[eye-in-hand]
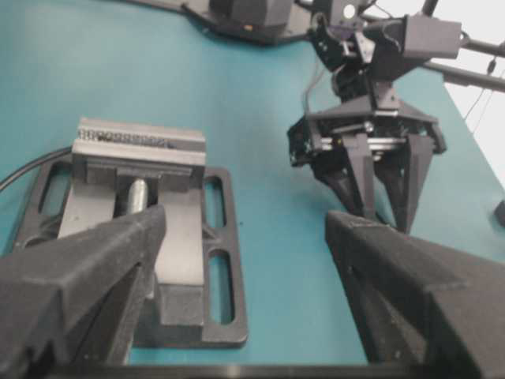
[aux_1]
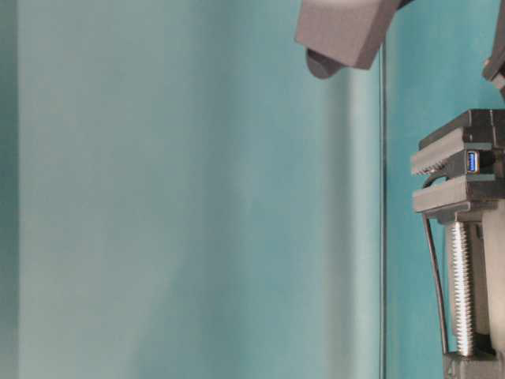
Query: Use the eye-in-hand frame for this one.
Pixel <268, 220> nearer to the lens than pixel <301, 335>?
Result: no
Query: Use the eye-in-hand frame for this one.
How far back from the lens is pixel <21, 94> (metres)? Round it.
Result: 0.51 metres
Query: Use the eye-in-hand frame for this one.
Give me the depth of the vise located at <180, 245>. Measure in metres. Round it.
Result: 0.36 metres
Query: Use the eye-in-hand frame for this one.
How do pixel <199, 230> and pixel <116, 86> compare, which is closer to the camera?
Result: pixel <199, 230>
